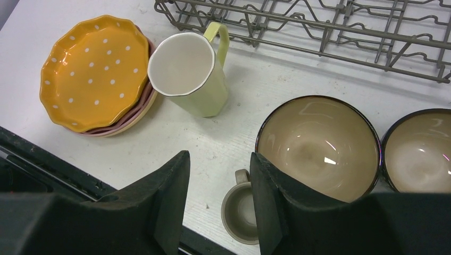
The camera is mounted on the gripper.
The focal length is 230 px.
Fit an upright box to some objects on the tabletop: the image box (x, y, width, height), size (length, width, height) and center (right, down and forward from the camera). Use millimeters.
- light green mug: [148, 22, 81, 95]; [101, 84, 113]; [-29, -63, 313] mm

